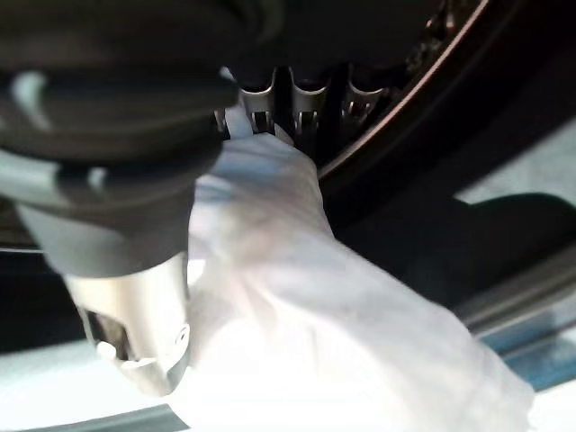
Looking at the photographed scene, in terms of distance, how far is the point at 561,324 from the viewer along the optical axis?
0.457 feet

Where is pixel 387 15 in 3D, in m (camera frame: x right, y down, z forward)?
(0.029, -0.055, 0.073)

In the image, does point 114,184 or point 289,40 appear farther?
point 289,40

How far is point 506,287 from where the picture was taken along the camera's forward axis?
145 mm

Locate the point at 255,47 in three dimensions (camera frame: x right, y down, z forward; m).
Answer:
(-0.005, -0.049, 0.077)

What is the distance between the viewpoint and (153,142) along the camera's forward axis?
0.179ft

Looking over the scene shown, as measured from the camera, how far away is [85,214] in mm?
54

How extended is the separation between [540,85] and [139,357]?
0.618 feet

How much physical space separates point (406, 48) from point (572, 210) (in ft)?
0.416

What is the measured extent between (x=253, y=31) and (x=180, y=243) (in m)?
0.052

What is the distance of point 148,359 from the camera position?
0.260 ft

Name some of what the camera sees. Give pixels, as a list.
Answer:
- white cloth (297,297)

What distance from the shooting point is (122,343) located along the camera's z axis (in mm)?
75

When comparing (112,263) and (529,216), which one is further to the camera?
(529,216)

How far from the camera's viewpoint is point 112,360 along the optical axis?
78 mm

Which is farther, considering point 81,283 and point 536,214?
point 536,214

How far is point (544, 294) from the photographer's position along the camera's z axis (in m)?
0.136

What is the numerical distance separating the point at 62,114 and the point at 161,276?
4.1cm
